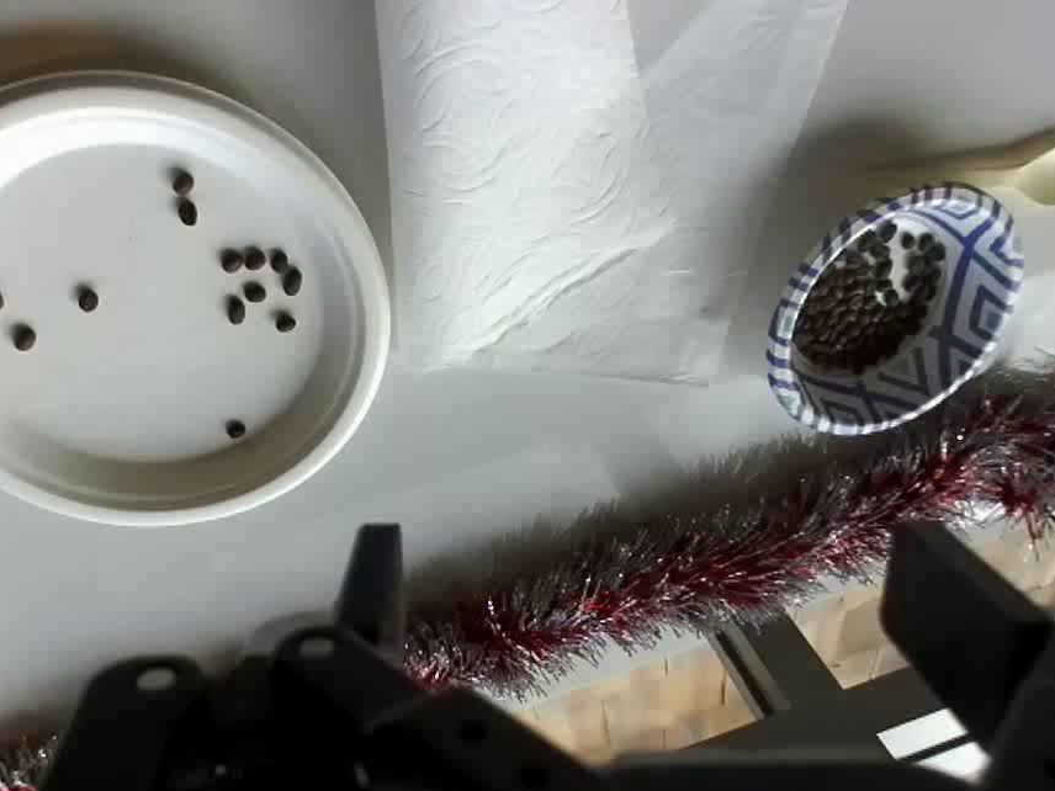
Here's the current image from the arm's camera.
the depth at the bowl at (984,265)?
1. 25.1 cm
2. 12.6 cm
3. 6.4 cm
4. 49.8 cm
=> 4. 49.8 cm
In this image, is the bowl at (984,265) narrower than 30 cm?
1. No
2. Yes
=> 2. Yes
